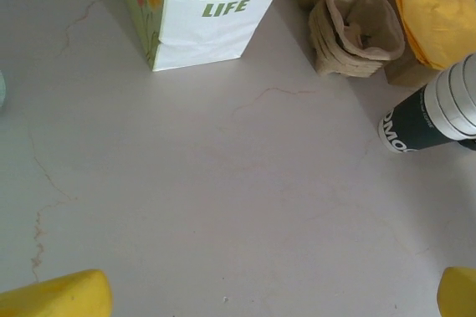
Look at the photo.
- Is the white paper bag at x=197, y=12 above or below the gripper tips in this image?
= above
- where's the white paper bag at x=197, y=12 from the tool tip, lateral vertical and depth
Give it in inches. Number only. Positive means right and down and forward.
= (-2.5, -2.6, 9.6)
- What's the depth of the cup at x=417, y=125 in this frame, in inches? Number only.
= 15.9
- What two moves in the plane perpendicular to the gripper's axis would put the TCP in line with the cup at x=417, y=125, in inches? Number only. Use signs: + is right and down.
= (7.1, 2.4)
